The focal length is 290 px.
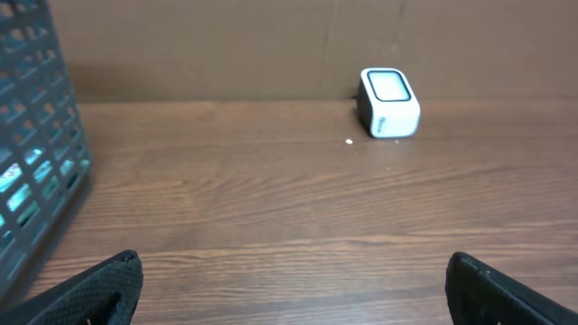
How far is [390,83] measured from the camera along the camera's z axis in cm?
55.0

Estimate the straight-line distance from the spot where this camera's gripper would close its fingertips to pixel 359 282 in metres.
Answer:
0.257

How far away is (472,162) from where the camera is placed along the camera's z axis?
503 mm

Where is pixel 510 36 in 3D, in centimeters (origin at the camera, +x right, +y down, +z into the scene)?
(48.0, -27.6, 63.1)

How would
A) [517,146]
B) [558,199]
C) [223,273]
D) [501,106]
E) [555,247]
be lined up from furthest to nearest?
[501,106]
[517,146]
[558,199]
[555,247]
[223,273]

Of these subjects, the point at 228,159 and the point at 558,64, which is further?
the point at 558,64

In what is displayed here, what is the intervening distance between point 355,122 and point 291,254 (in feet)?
1.104

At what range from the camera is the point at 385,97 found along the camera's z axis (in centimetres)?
52.7

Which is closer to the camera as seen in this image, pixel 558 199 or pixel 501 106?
pixel 558 199

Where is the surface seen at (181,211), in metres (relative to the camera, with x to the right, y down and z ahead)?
(-0.143, 0.063, 0.384)

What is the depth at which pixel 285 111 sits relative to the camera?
0.609 m

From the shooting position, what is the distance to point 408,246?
36.1 centimetres

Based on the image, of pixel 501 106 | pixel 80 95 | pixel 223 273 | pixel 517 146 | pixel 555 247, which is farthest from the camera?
pixel 501 106

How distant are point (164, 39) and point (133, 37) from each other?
57 millimetres

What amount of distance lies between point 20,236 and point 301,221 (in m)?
0.289

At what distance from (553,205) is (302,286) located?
401 millimetres

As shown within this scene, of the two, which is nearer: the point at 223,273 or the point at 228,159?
the point at 223,273

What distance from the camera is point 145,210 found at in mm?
382

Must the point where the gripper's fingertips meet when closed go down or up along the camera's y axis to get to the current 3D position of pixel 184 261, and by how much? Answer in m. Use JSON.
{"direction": "down", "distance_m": 0.076}

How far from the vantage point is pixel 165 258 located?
330mm

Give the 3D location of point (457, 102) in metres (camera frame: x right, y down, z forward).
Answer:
(0.394, -0.144, 0.686)

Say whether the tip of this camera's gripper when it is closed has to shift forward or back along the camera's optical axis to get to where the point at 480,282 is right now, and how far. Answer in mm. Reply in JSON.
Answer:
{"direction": "back", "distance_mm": 22}

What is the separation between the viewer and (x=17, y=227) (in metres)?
0.269

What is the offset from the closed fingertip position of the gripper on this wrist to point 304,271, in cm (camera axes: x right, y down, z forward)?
(1.7, 8.6, 23.2)

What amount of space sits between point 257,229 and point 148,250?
0.128m

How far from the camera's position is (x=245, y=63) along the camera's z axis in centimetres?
60.2

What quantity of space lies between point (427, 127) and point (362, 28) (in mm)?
238
